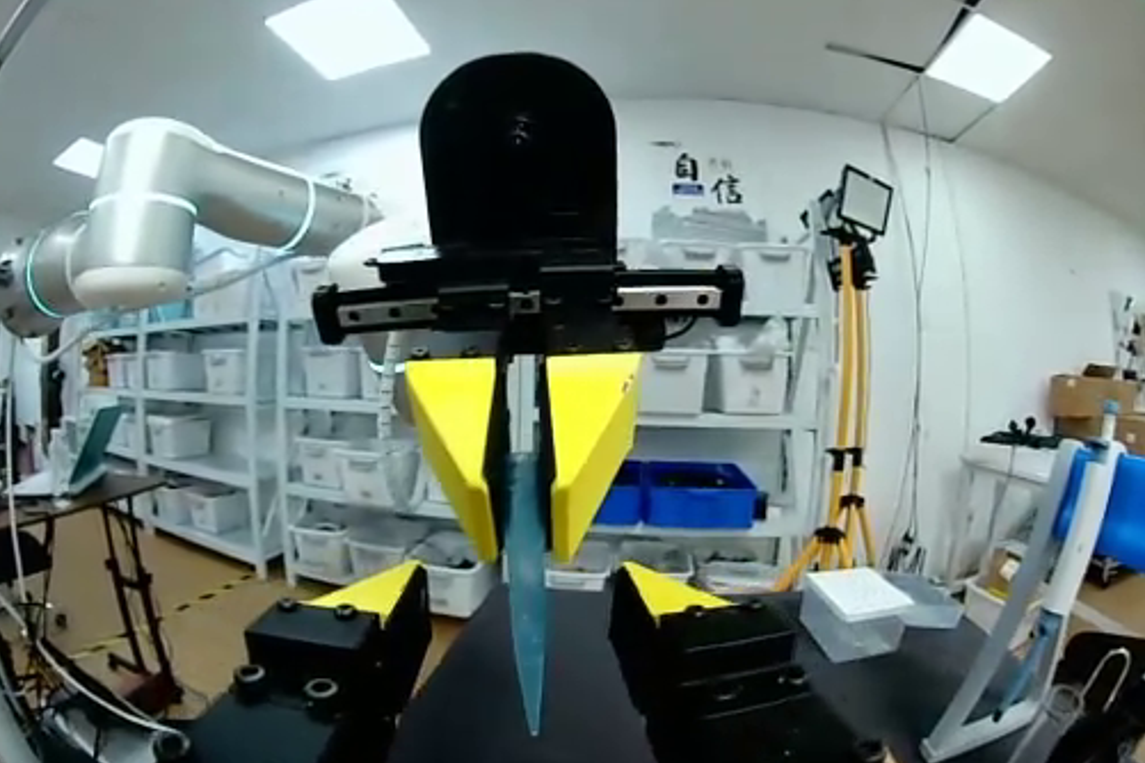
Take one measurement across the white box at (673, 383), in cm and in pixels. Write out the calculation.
Physical size ≈ 22.0 cm
Opposite edges: (673, 352), (673, 414)
Size in pixels = 414 − 352 = 62 px
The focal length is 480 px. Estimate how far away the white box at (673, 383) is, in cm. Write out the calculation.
Distance from the camera = focal length × physical size ÷ size in pixels = 480 × 22.0 ÷ 62 = 170.3 cm
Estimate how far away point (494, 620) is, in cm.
57.1
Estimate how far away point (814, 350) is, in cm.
185.1
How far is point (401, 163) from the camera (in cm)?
255.2
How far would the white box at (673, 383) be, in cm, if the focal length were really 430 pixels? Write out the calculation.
Distance from the camera = focal length × physical size ÷ size in pixels = 430 × 22.0 ÷ 62 = 152.6 cm
